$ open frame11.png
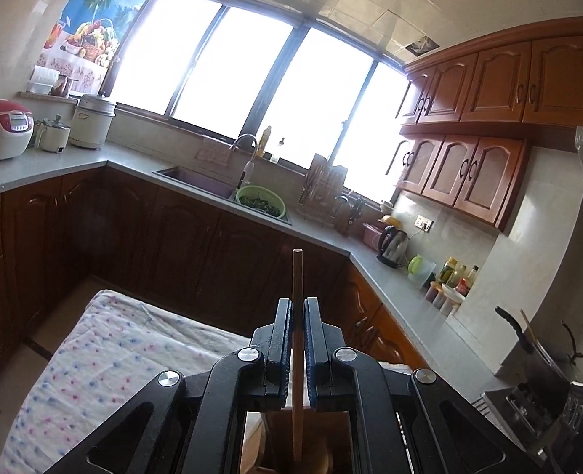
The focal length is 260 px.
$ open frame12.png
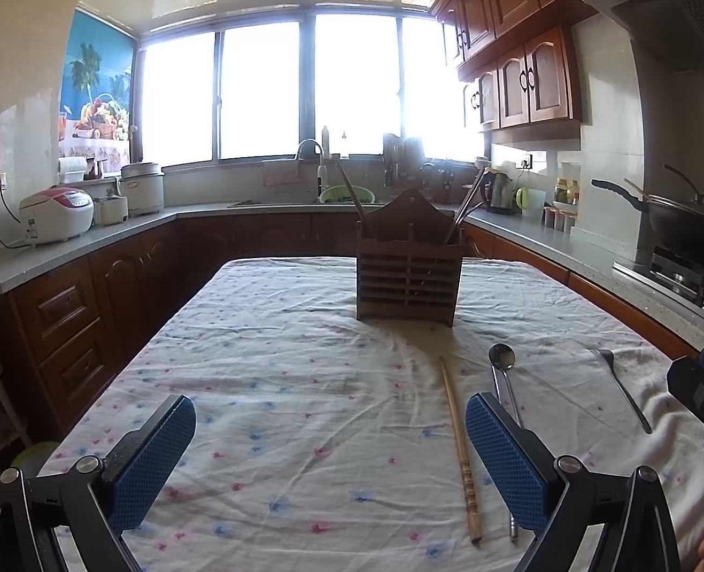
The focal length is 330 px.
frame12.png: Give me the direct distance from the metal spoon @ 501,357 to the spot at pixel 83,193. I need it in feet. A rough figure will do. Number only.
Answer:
5
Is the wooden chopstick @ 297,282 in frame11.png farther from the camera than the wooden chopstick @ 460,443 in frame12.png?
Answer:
No.
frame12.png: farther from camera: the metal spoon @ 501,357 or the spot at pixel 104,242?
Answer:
spot at pixel 104,242
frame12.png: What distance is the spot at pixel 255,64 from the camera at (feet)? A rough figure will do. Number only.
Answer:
6
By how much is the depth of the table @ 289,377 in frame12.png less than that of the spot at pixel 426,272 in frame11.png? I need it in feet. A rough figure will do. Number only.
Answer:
3
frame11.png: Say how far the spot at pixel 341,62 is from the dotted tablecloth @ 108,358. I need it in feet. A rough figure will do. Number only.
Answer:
8
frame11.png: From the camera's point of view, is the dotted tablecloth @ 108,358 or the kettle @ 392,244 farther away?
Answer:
kettle
